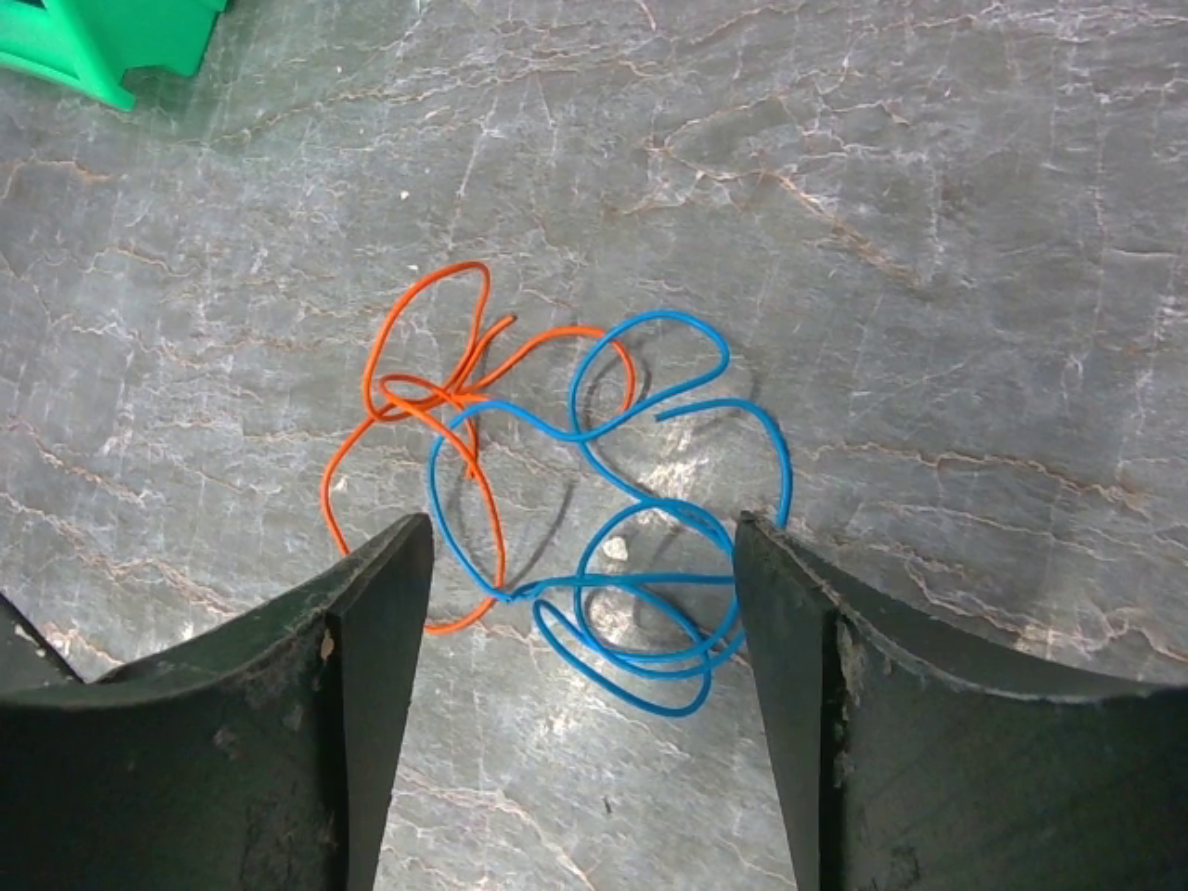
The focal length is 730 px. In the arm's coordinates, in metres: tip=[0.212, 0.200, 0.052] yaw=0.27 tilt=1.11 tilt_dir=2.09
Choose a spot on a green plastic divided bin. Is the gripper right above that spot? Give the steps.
Green plastic divided bin: at (80, 45)
Going straight down, the gripper lands at: (651, 541)
Offset right in the image ~ -0.186 m
Offset up in the image ~ 0.173 m
Image right, in the arm's axes = (cos(yaw), sin(yaw)) = (cos(0.27), sin(0.27)) = (0.964, 0.267)
Image up, in the arm's axes = (-sin(yaw), cos(yaw)) = (-0.267, 0.964)
Move = offset right * image right + offset up * image up = -0.186 * (0.964, 0.267) + 0.173 * (-0.267, 0.964) = (-0.225, 0.117) m
New position = tip + move = (0.212, 0.200) + (-0.225, 0.117) = (-0.013, 0.317) m
Length of the move = sqrt((-0.225)**2 + 0.117**2) = 0.254 m
Lined up (within 0.02 m)? 0.254 >= 0.02, so no
